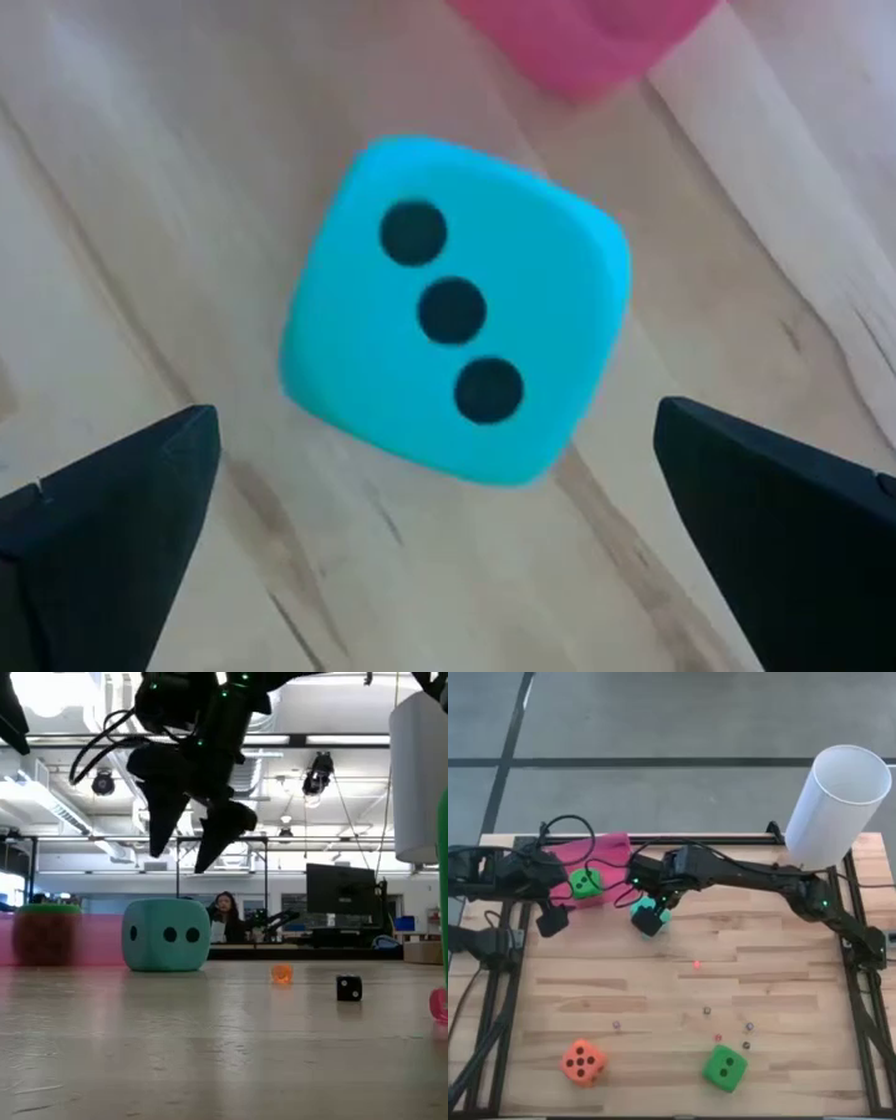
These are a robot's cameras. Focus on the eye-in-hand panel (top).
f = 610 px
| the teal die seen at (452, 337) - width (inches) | 3.1 |
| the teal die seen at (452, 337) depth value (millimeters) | 152 |
